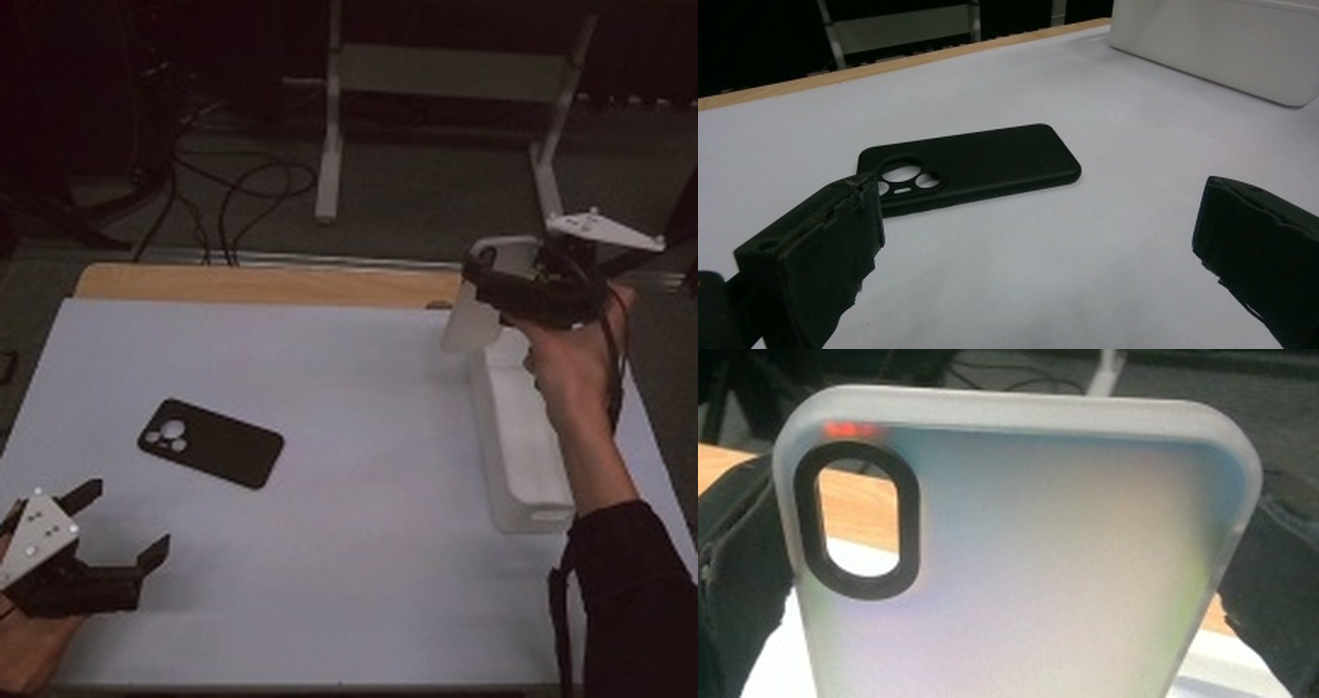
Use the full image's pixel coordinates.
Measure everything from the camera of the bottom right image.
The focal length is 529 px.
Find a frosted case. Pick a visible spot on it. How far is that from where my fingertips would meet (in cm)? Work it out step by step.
Where the fingertips would meet: pixel (985, 485), depth ≈ 11.2 cm
Frosted case: pixel (1024, 575), depth ≈ 8.0 cm
Ahead = object depth − fingertip depth = 8.0 − 11.2 = -3.2 cm
Right of the fingertips ≈ 0.3 cm
Down from the fingertips ≈ 1.2 cm
Total distance = √(ahead² + right² + down²) = √((-3.2)² + 0.3² + 1.2²) = 3.4 cm
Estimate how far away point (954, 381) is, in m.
1.821
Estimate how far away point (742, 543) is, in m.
0.072
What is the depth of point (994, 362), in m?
1.877
